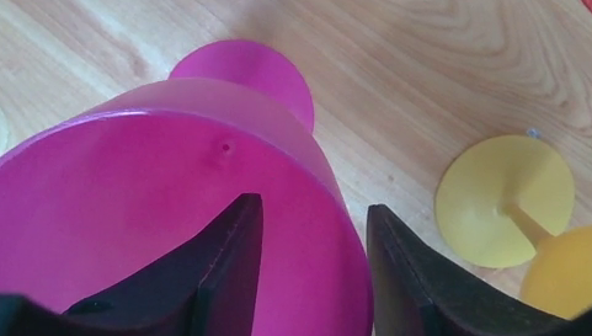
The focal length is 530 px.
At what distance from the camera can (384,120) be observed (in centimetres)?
26.2

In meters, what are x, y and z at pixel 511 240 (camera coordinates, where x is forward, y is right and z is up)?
(0.281, 0.115, -0.039)

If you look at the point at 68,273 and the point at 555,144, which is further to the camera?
the point at 555,144

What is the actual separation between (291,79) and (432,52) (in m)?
0.070

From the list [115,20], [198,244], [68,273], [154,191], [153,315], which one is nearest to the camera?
[153,315]

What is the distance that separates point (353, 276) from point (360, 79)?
0.154 meters

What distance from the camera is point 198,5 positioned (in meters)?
0.244

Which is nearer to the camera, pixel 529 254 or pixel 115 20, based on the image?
pixel 115 20

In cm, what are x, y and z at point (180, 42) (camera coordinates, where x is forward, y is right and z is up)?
(24.9, -5.4, 5.9)

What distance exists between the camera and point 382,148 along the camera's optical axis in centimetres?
26.7

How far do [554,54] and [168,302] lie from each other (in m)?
0.240

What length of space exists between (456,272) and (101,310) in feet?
0.189

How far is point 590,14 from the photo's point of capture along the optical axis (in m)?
0.247

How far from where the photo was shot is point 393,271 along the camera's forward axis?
0.318 ft

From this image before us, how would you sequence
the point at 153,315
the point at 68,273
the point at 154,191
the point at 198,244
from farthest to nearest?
the point at 154,191
the point at 68,273
the point at 198,244
the point at 153,315

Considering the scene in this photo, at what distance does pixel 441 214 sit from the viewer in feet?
0.908

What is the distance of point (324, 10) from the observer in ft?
0.805

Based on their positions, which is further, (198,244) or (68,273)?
(68,273)

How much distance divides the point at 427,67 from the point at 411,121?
0.091ft

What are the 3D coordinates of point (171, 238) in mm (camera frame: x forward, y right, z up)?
(167, -38, -22)

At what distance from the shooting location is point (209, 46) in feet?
0.812

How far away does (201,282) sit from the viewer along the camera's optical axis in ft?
0.284

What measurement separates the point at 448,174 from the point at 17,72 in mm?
216
